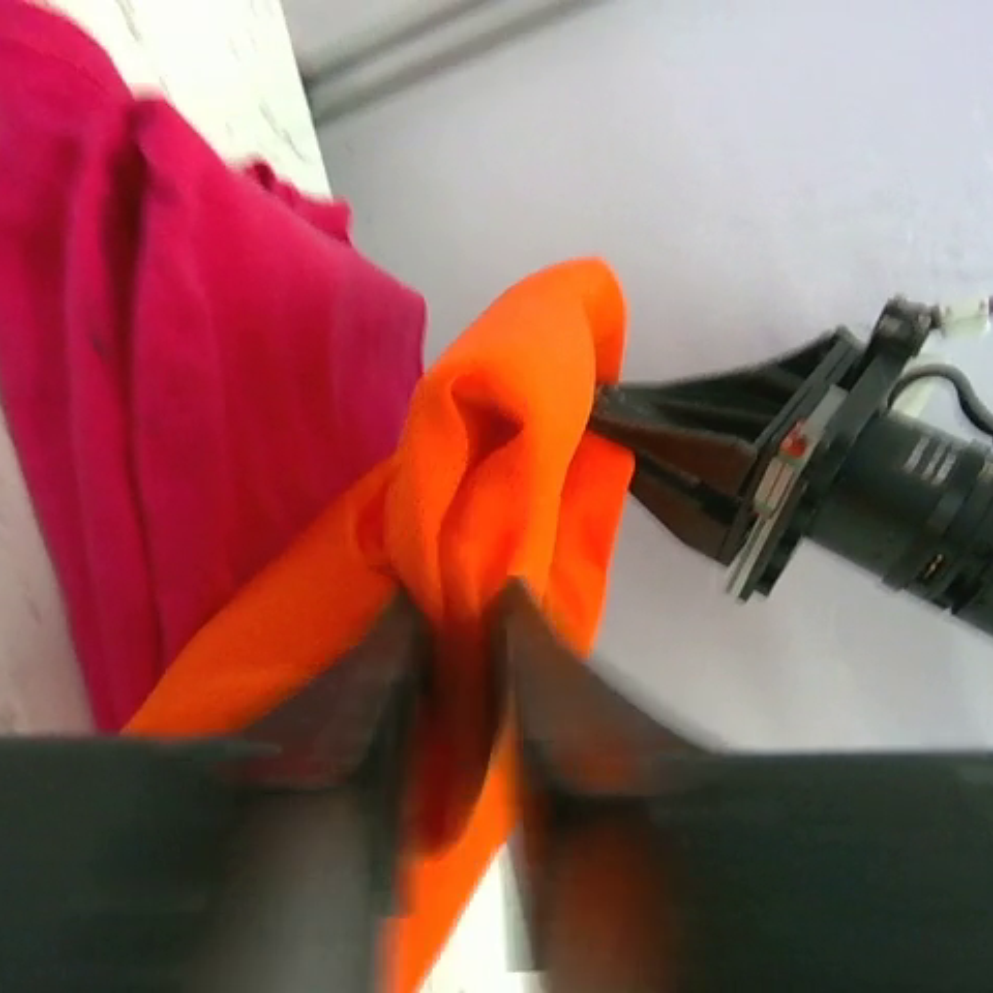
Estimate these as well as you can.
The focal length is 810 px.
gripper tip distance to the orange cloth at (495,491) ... 0.9 inches
